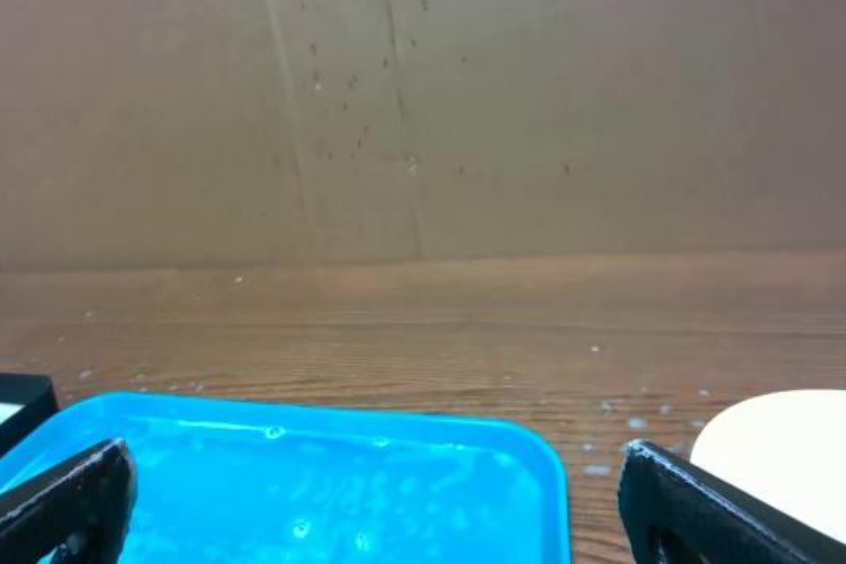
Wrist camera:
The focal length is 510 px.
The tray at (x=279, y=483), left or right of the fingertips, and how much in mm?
left by 65
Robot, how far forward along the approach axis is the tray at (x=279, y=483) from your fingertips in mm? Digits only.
180
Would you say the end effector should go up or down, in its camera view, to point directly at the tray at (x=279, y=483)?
down
